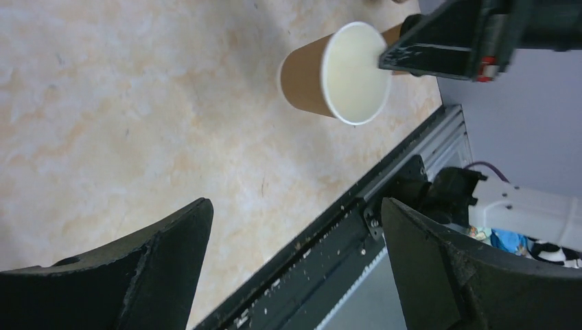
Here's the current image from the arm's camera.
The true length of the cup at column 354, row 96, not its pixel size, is 4 in.
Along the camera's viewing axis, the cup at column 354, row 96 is 11 in out.
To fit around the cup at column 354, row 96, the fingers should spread 3 in.
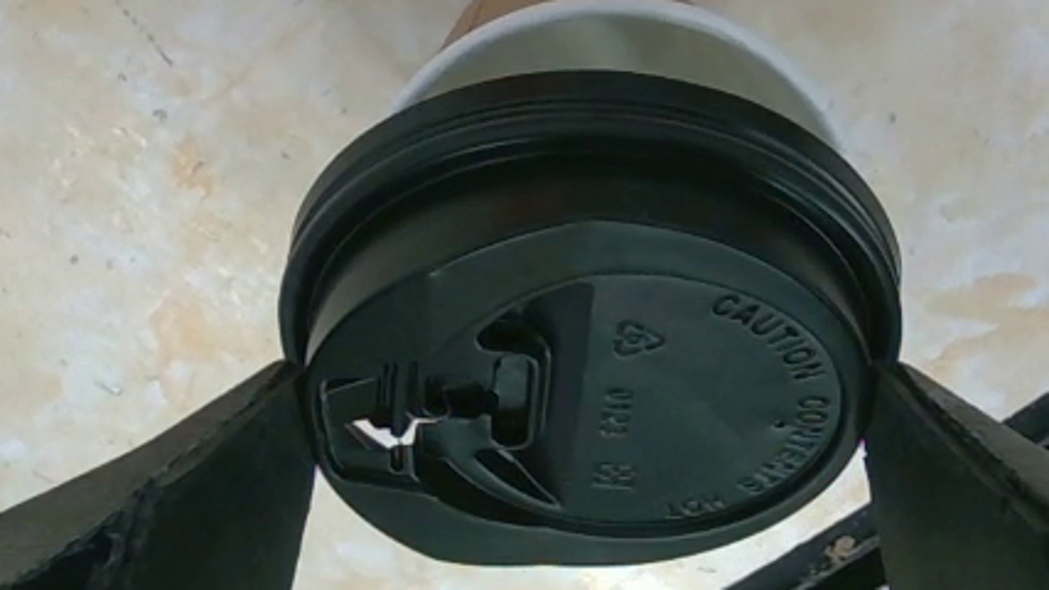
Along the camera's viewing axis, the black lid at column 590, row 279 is 5 in out.
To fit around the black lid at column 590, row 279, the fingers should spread 3 in.
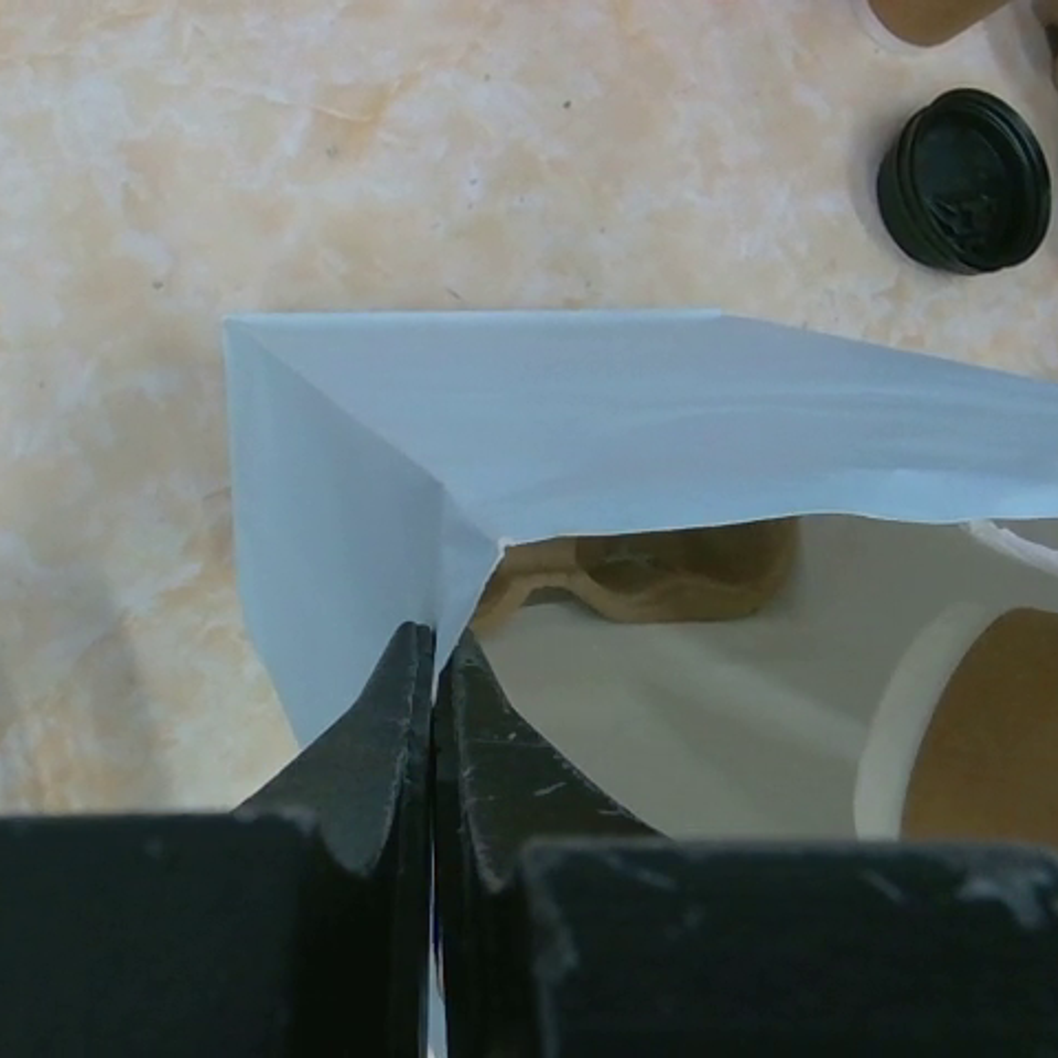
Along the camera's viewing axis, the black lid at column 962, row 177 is 19 in out.
